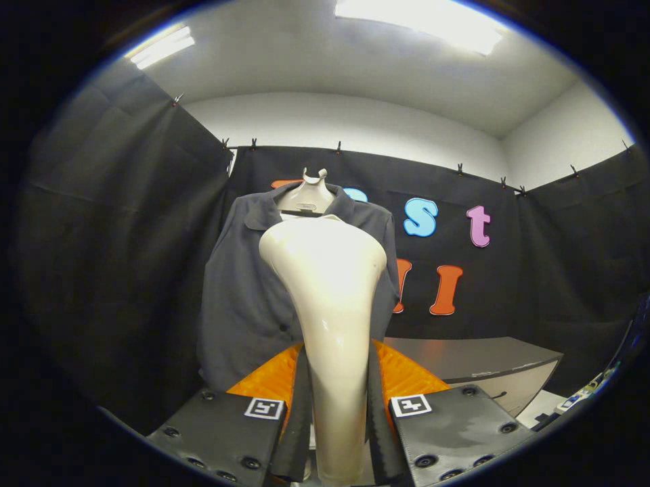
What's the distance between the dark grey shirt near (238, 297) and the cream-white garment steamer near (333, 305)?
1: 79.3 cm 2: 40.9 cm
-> 2
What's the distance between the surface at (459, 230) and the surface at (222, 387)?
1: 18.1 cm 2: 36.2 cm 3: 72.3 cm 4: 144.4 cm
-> 4
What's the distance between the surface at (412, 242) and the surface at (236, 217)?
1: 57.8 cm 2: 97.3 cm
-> 2
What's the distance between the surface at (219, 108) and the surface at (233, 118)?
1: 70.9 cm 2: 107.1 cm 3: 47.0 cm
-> 3
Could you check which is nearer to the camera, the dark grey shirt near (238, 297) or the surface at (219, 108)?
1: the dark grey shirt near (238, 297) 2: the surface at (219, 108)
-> 1
